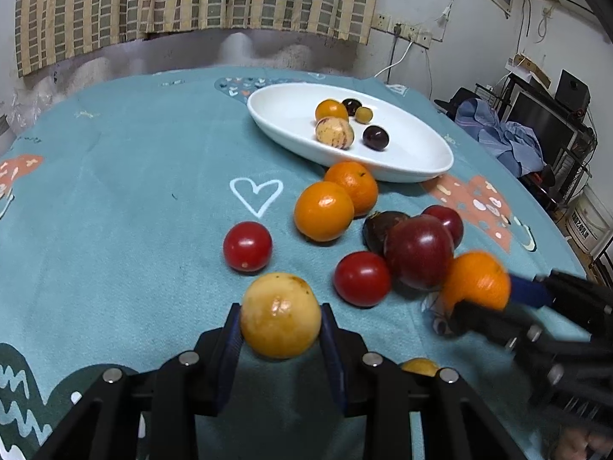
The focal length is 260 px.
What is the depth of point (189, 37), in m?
0.72
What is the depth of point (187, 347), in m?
0.12
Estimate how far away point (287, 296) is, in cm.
10.3
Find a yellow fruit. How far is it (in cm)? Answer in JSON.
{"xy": [280, 315], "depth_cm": 9.9}
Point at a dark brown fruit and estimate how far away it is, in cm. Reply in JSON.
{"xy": [375, 229], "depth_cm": 16.6}
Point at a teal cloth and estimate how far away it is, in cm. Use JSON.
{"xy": [101, 263], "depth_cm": 14.0}
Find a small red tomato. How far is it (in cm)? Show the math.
Location: (360, 275)
Opposite edges: (361, 251), (361, 306)
Size in pixels = 306 - 251 = 55 px
Real size ≈ 3.1 cm
Distance = focal length * real size / size in pixels = 260 * 3.1 / 55 = 14.7 cm
